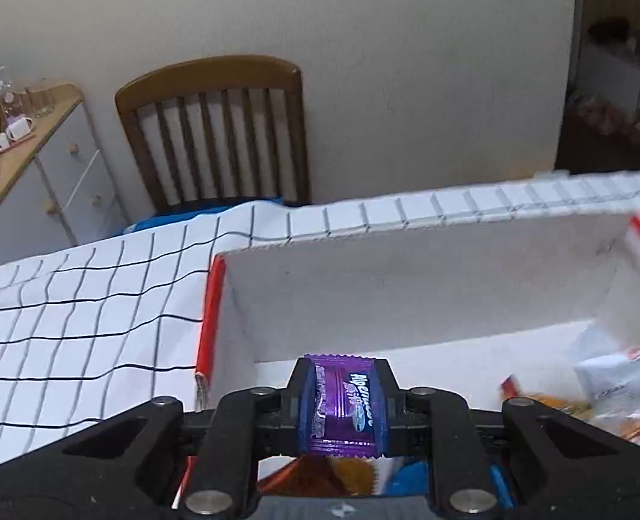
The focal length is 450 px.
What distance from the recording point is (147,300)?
38.2 centimetres

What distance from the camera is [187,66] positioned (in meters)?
0.897

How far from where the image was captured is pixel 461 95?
1069 mm

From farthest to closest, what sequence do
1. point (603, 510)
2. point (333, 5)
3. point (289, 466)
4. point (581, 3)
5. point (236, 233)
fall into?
1. point (581, 3)
2. point (333, 5)
3. point (236, 233)
4. point (289, 466)
5. point (603, 510)

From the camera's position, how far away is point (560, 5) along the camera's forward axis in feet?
3.008

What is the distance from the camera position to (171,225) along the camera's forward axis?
46.0cm

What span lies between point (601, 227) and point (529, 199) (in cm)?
19.3

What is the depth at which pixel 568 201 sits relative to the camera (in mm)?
433

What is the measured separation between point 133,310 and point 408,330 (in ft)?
0.794

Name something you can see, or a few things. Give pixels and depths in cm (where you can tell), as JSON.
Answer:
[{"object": "white black-grid tablecloth", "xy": [47, 317], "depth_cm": 38.3}, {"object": "red-edged white cardboard box", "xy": [405, 293], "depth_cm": 28.6}, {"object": "wooden chair", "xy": [218, 131], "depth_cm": 103.6}, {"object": "purple snack packet", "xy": [346, 401]}]

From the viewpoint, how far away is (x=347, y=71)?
0.996m

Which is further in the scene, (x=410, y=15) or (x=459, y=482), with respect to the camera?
(x=410, y=15)

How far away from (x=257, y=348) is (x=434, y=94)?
3.120 ft

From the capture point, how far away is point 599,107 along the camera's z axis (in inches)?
85.82

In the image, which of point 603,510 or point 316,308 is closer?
point 603,510

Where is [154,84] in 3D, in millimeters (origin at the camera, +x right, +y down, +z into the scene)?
(-377, -394, 913)

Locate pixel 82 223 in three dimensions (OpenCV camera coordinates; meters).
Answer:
(-0.505, -0.078, 0.860)

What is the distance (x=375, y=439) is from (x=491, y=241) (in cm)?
19.8
